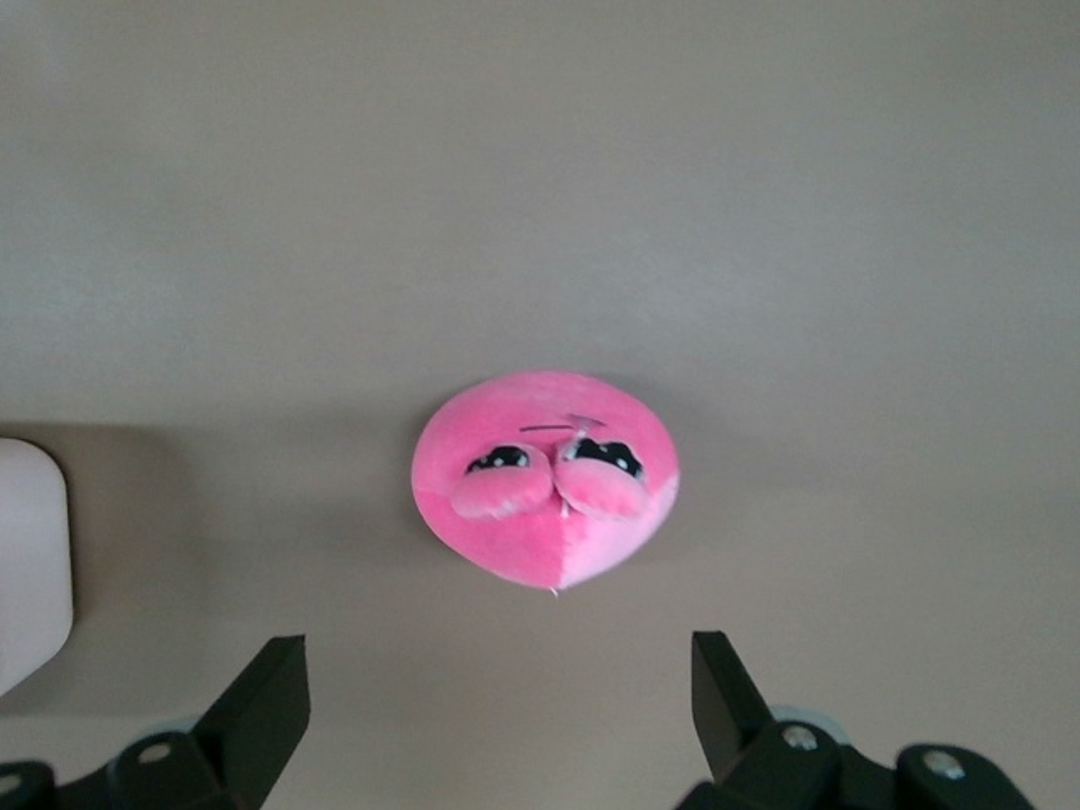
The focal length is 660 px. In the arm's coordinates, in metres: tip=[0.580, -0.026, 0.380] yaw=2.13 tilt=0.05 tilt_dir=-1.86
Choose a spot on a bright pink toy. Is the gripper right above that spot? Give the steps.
Bright pink toy: pixel (545, 473)
Spot straight below the gripper: (531, 489)
Gap right in the image ≈ 0.008 m
Gap up in the image ≈ 0.007 m
Image right, in the arm's axes = (cos(yaw), sin(yaw)) = (cos(2.13), sin(2.13)) = (-0.531, 0.848)
Image up, in the arm's axes = (-sin(yaw), cos(yaw)) = (-0.848, -0.531)
Move = gap right × image right + gap up × image up = 0.008 × (-0.531, 0.848) + 0.007 × (-0.848, -0.531) = (-0.010, 0.003) m
Target = tip + move = (0.580, -0.026) + (-0.010, 0.003) = (0.570, -0.023) m
Length of the move = √((-0.010)² + 0.003²) = 0.010 m
Lined up (within 0.02 m)? 0.010 < 0.02, so yes
